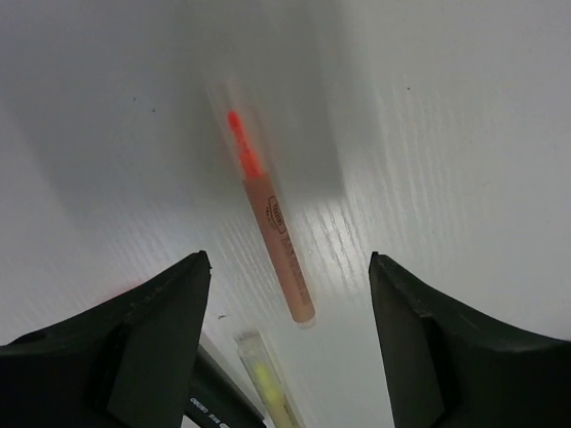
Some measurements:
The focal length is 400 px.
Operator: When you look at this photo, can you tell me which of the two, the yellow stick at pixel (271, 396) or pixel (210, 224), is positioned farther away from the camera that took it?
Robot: yellow stick at pixel (271, 396)
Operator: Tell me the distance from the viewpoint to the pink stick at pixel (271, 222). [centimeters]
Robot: 17.5
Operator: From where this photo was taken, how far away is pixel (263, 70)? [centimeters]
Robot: 15.3
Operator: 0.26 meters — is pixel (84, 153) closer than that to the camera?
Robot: yes
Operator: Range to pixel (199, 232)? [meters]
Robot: 0.177
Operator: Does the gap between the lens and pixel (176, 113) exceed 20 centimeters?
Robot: no
